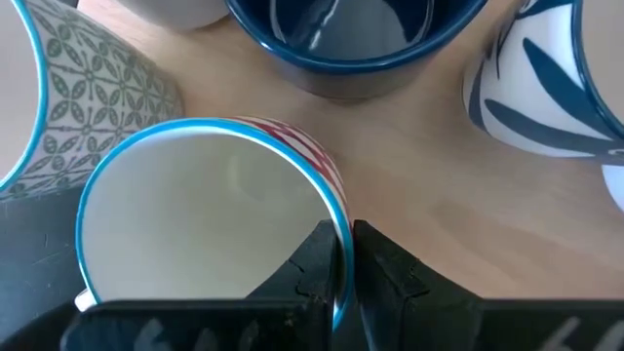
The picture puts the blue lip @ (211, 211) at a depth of 143mm.
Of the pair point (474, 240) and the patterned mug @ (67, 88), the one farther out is point (474, 240).
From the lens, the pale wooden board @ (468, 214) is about 191mm away.
